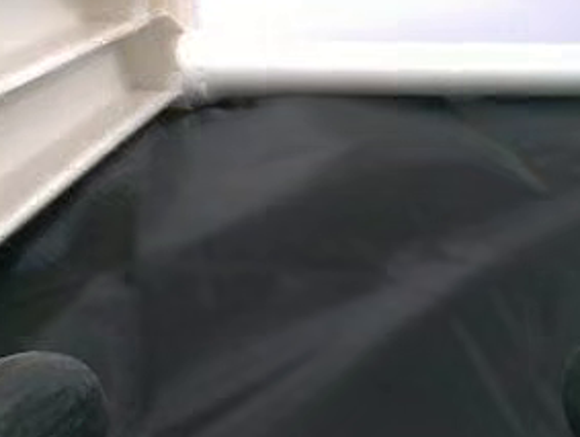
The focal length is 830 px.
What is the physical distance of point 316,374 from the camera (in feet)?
0.71

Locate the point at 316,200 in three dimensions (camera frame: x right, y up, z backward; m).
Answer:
(0.011, 0.008, -0.362)

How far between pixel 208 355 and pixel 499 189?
17.7 cm

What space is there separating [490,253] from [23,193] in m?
0.19

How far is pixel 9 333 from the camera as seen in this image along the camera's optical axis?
0.24 meters

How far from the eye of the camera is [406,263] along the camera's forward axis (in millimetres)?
292

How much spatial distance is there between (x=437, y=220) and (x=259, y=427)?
0.16 meters

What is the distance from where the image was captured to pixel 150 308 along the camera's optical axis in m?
0.26

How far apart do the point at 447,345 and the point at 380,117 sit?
243 millimetres

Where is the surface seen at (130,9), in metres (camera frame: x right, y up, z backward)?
(-0.086, 0.111, -0.452)

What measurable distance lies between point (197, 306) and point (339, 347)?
0.05 m

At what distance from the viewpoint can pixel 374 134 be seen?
1.428 feet

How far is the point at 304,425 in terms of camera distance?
0.20m

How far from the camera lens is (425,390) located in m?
0.21

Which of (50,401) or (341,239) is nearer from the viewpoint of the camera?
(50,401)

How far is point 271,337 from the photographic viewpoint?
239 millimetres

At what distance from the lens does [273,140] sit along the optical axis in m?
0.44

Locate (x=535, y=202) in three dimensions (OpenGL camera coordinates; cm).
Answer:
(10.0, 0.6, -34.1)

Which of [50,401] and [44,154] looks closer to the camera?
[50,401]

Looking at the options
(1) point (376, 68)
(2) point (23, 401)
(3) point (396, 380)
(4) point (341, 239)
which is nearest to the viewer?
(2) point (23, 401)

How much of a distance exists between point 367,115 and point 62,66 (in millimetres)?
166

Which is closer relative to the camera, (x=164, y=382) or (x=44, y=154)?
(x=164, y=382)

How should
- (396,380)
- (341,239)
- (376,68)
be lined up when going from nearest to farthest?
1. (396,380)
2. (341,239)
3. (376,68)
